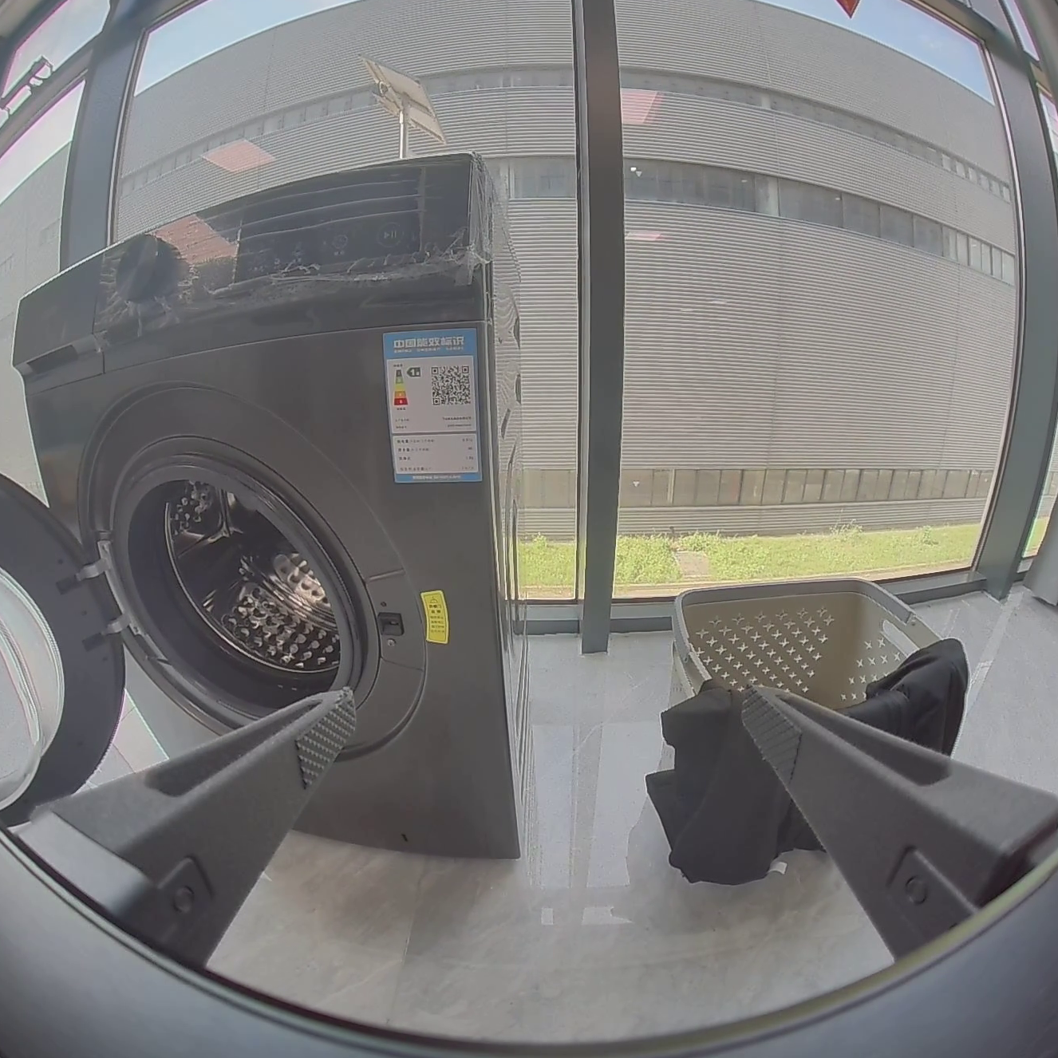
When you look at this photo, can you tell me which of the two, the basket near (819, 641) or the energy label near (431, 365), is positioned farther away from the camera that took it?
the basket
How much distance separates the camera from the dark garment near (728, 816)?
roughly 0.359 m
